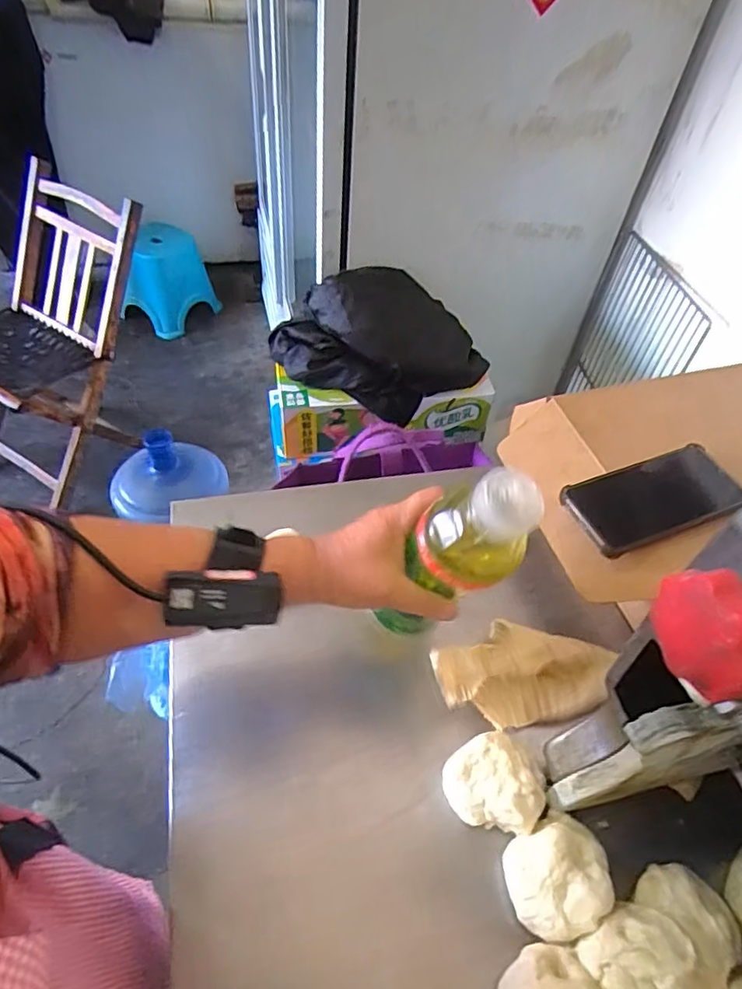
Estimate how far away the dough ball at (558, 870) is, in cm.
39.0
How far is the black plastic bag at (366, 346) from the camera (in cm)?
93.8
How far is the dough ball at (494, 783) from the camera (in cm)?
43.2
